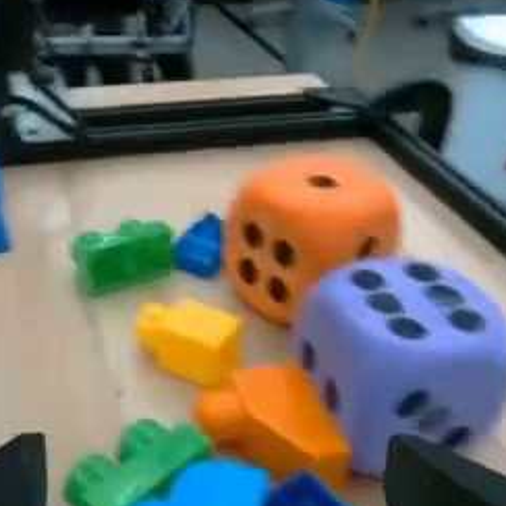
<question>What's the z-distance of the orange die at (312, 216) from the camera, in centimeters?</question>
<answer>approximately 36.8 cm</answer>
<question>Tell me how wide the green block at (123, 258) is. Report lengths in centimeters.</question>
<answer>approximately 3.8 cm</answer>
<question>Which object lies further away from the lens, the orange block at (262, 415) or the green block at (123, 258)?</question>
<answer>the green block</answer>
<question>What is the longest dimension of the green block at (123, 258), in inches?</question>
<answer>approximately 2.6 in</answer>
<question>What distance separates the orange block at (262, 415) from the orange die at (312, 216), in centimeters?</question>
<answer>approximately 12.2 cm</answer>
